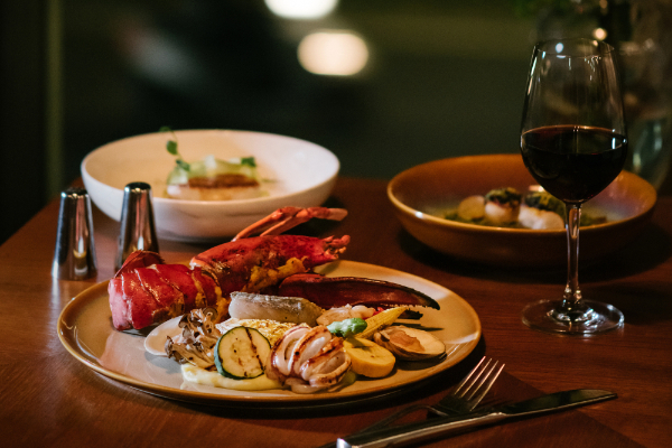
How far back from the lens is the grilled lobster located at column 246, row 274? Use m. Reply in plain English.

In camera coordinates, the grilled lobster located at column 246, row 274 has a depth of 0.813 m.

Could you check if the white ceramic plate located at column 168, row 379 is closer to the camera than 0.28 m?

No.

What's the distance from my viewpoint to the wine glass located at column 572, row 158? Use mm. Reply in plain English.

The z-distance from the camera to the wine glass located at column 572, row 158 is 758 mm.

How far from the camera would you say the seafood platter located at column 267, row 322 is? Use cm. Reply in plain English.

Along the camera's viewing axis, the seafood platter located at column 267, row 322 is 72.1 cm out.

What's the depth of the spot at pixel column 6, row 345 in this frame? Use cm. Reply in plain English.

Relative to the camera, the spot at pixel column 6, row 345 sits at a depth of 76.1 cm.

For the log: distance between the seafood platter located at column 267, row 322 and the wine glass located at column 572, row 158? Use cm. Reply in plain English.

The distance separating the seafood platter located at column 267, row 322 and the wine glass located at column 572, row 158 is roughly 24.1 cm.

